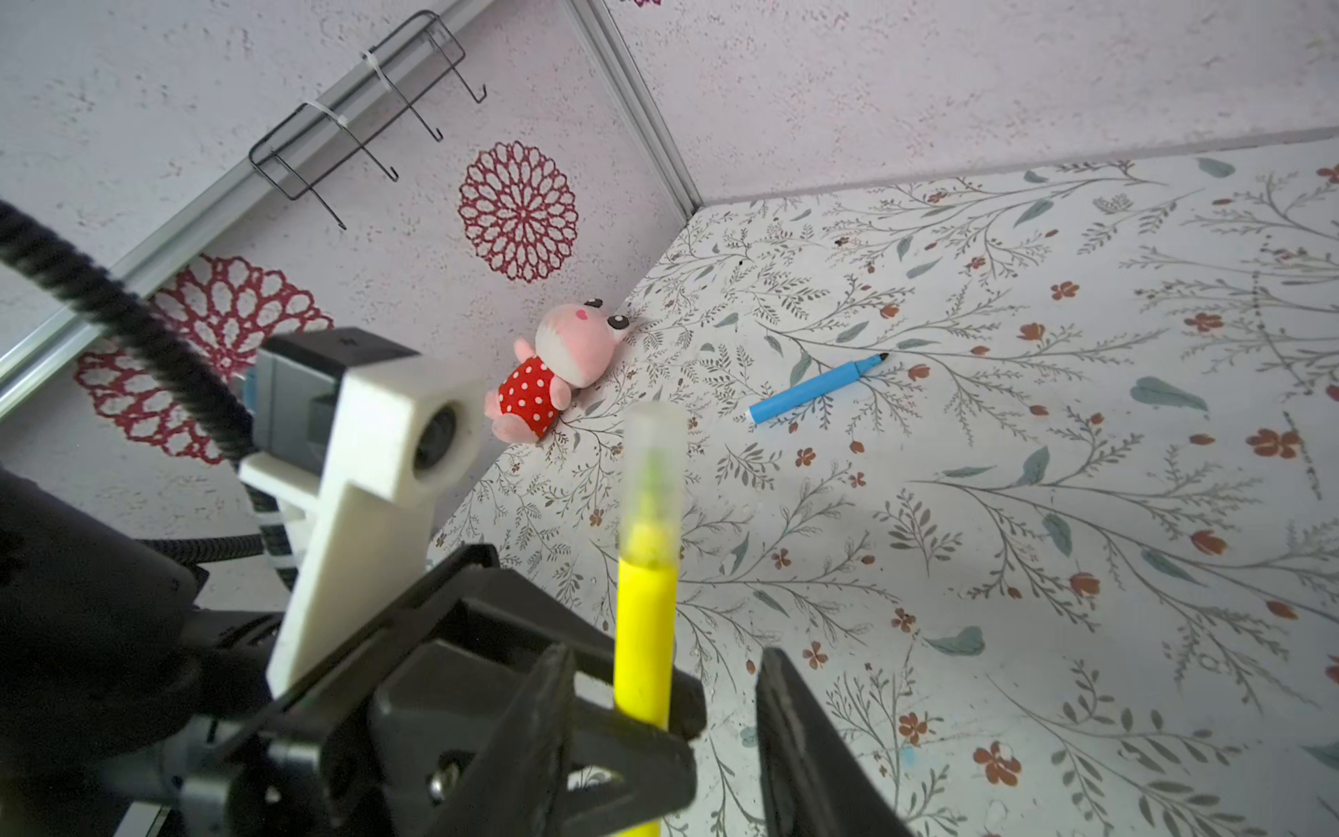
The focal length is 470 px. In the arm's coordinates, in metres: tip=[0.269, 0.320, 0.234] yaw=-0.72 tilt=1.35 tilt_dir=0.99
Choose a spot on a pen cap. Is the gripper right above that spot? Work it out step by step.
Pen cap: pixel (667, 448)
Spot straight below the gripper: (912, 835)
Offset right in the picture ≈ 0.013 m (measured in the arm's xy plane; from this camera angle, the point appears left of the landing spot)
Offset up in the picture ≈ 0.038 m
Picture right, in the arm's axes = (cos(yaw), sin(yaw)) = (cos(-0.72), sin(-0.72)) = (0.752, -0.659)
Picture up, in the arm's axes = (-sin(yaw), cos(yaw)) = (0.659, 0.752)
Move = offset right × picture right + offset up × picture up = 0.013 × (0.752, -0.659) + 0.038 × (0.659, 0.752) = (0.035, 0.020) m
Goal = tip + move = (0.269, 0.320) + (0.035, 0.020) = (0.304, 0.340) m
Distance to move = √(0.035² + 0.020²) = 0.040 m
Lined up (within 0.02 m)? 0.040 ≥ 0.02, so no
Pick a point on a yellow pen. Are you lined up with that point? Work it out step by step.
Yellow pen: pixel (653, 652)
Spot straight below the gripper: (912, 835)
Offset right in the picture ≈ -0.011 m
Offset up in the picture ≈ 0.011 m
Picture right, in the arm's axes = (cos(yaw), sin(yaw)) = (cos(-0.72), sin(-0.72)) = (0.752, -0.659)
Picture up, in the arm's axes = (-sin(yaw), cos(yaw)) = (0.659, 0.752)
Move = offset right × picture right + offset up × picture up = -0.011 × (0.752, -0.659) + 0.011 × (0.659, 0.752) = (-0.001, 0.016) m
Goal = tip + move = (0.269, 0.320) + (-0.001, 0.016) = (0.268, 0.336) m
Distance to move = √((-0.001)² + 0.016²) = 0.016 m
Lined up (within 0.02 m)? 0.016 < 0.02, so yes
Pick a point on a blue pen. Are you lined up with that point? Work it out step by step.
Blue pen: pixel (839, 376)
Spot straight below the gripper: (912, 835)
Offset right in the picture ≈ 0.051 m (measured in the arm's xy plane; from this camera angle, the point appears left of the landing spot)
Offset up in the picture ≈ 0.264 m
Picture right, in the arm's axes = (cos(yaw), sin(yaw)) = (cos(-0.72), sin(-0.72)) = (0.752, -0.659)
Picture up, in the arm's axes = (-sin(yaw), cos(yaw)) = (0.659, 0.752)
Move = offset right × picture right + offset up × picture up = 0.051 × (0.752, -0.659) + 0.264 × (0.659, 0.752) = (0.212, 0.165) m
Goal = tip + move = (0.269, 0.320) + (0.212, 0.165) = (0.481, 0.485) m
Distance to move = √(0.212² + 0.165²) = 0.269 m
Lined up (within 0.02 m)? 0.269 ≥ 0.02, so no
